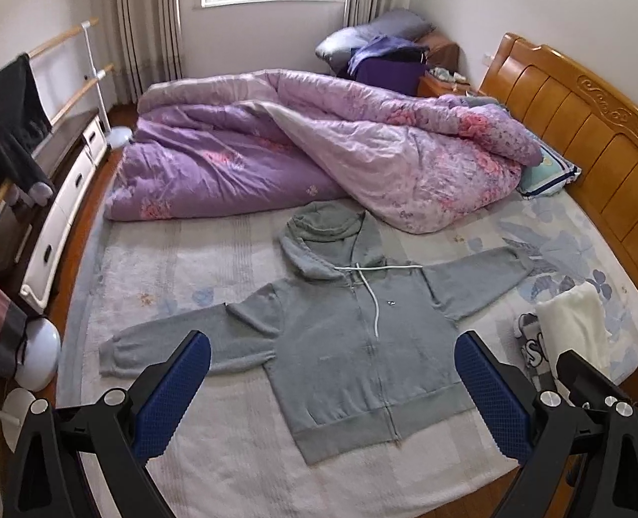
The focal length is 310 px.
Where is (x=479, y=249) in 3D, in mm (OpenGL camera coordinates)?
(507, 28, -881)

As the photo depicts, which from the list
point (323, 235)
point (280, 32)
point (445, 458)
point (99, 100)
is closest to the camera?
point (445, 458)

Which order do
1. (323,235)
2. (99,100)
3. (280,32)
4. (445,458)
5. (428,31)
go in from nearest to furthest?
(445,458)
(323,235)
(99,100)
(428,31)
(280,32)

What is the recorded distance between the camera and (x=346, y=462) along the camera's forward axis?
51.4 cm

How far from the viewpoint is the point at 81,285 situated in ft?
2.257

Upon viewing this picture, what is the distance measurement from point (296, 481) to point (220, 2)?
330.9 cm

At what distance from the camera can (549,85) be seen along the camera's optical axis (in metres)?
1.084

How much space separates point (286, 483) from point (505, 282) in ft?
2.598

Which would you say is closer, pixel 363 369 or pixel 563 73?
pixel 363 369

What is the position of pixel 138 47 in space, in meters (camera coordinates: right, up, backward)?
(-1.746, 1.970, -2.004)

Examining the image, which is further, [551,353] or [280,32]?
[280,32]

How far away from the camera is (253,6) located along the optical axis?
2.095 m

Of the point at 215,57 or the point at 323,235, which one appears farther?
the point at 215,57

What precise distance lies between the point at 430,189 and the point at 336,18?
2591mm

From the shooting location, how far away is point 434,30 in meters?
2.016

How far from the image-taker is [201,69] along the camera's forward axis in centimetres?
244.1

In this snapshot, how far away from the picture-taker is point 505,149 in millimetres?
912

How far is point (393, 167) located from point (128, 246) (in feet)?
2.779

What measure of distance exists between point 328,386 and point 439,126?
936mm

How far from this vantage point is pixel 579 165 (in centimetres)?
101.4

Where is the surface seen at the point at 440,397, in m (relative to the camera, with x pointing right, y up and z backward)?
(0.268, -0.314, -0.600)

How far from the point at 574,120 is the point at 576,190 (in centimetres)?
35.8

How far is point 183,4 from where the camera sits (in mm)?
1891
